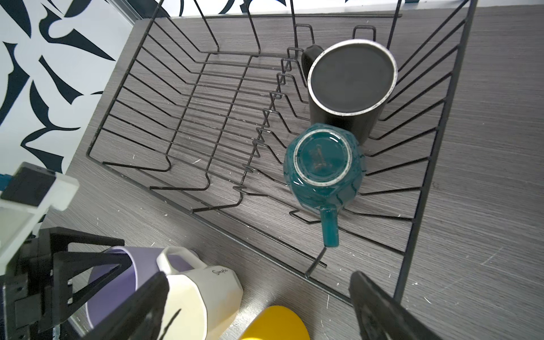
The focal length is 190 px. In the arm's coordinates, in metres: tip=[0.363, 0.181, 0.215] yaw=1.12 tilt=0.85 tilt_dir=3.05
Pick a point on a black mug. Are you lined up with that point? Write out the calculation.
Black mug: pixel (350, 72)
Going straight down, the gripper lands at: (314, 254)
Error right in the picture ≈ 0.063 m
Error up in the picture ≈ 0.166 m
Picture right, in the arm's axes = (cos(yaw), sin(yaw)) = (cos(1.12), sin(1.12)) = (0.436, 0.900)
Picture up, in the arm's axes = (-sin(yaw), cos(yaw)) = (-0.900, 0.436)
Move = error right × picture right + error up × picture up = 0.063 × (0.436, 0.900) + 0.166 × (-0.900, 0.436) = (-0.122, 0.129) m
New position = tip + move = (0.363, 0.181) + (-0.122, 0.129) = (0.241, 0.310) m
Distance to move = √((-0.122)² + 0.129²) = 0.178 m
Lined up (within 0.02 m)? 0.178 ≥ 0.02, so no
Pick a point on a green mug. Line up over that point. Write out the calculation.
Green mug: pixel (323, 162)
Going straight down, the gripper lands at: (314, 254)
Error right in the picture ≈ 0.030 m
Error up in the picture ≈ 0.075 m
Picture right, in the arm's axes = (cos(yaw), sin(yaw)) = (cos(1.12), sin(1.12)) = (0.436, 0.900)
Picture up, in the arm's axes = (-sin(yaw), cos(yaw)) = (-0.900, 0.436)
Move = error right × picture right + error up × picture up = 0.030 × (0.436, 0.900) + 0.075 × (-0.900, 0.436) = (-0.054, 0.060) m
New position = tip + move = (0.363, 0.181) + (-0.054, 0.060) = (0.309, 0.241) m
Distance to move = √((-0.054)² + 0.060²) = 0.081 m
Lined up before the move (within 0.02 m)? 0.081 ≥ 0.02, so no
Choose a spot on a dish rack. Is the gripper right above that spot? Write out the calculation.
Dish rack: pixel (206, 112)
Going straight down, the gripper lands at: (314, 254)
Error right in the picture ≈ -0.196 m
Error up in the picture ≈ 0.249 m
Picture right, in the arm's axes = (cos(yaw), sin(yaw)) = (cos(1.12), sin(1.12)) = (0.436, 0.900)
Picture up, in the arm's axes = (-sin(yaw), cos(yaw)) = (-0.900, 0.436)
Move = error right × picture right + error up × picture up = -0.196 × (0.436, 0.900) + 0.249 × (-0.900, 0.436) = (-0.310, -0.068) m
New position = tip + move = (0.363, 0.181) + (-0.310, -0.068) = (0.053, 0.113) m
Distance to move = √((-0.310)² + (-0.068)²) = 0.317 m
Lined up (within 0.02 m)? 0.317 ≥ 0.02, so no
